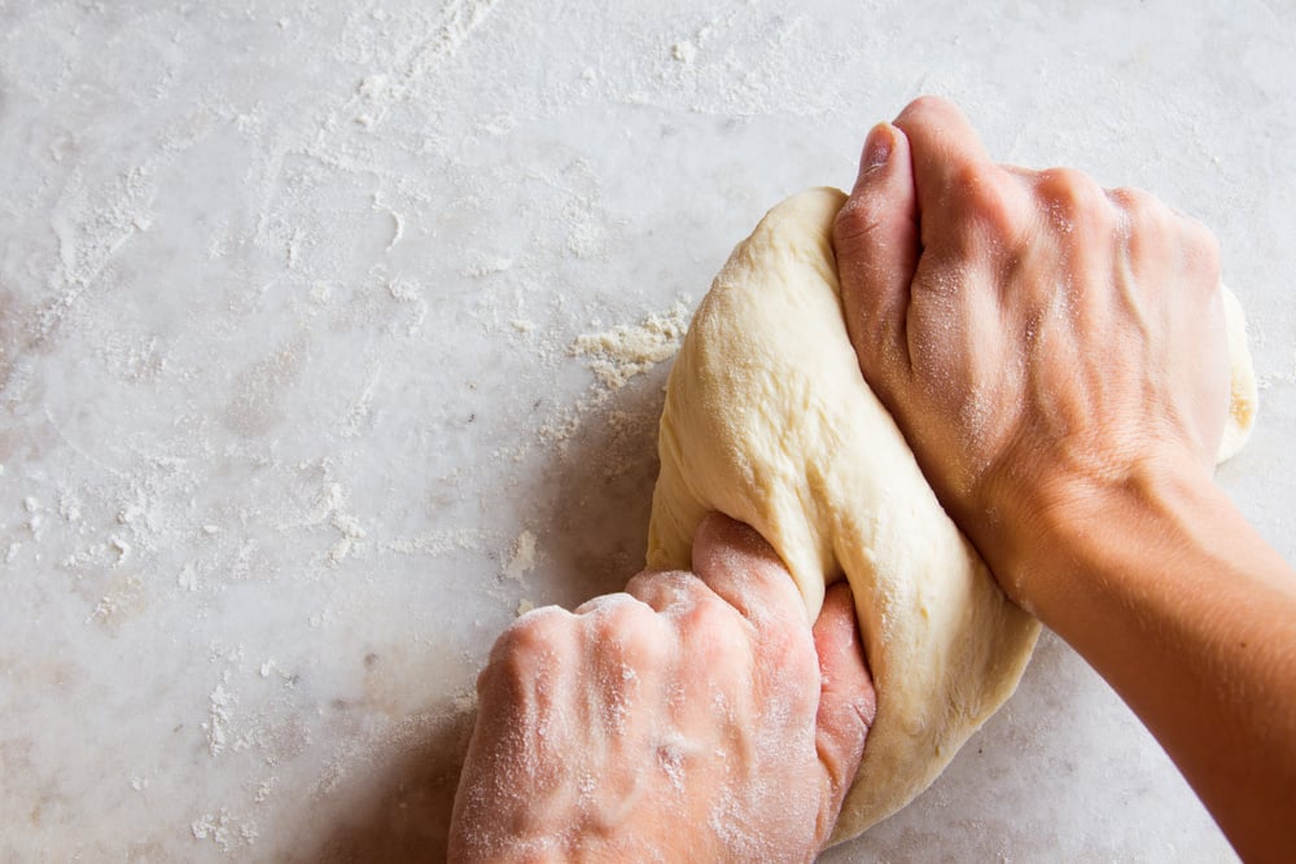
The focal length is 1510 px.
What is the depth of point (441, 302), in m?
0.55
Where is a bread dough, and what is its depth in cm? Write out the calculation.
Pixel: (840, 500)
Edge pixels: (726, 267), (959, 744)
Size in the image = √((959 - 726)² + (744 - 267)²) = 531 px
True size ≈ 15.5 cm
Distance from the camera = focal length × true size / size in the image = 1510 × 15.5 / 531 = 44.1 cm
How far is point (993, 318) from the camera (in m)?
0.45
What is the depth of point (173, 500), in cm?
52.4
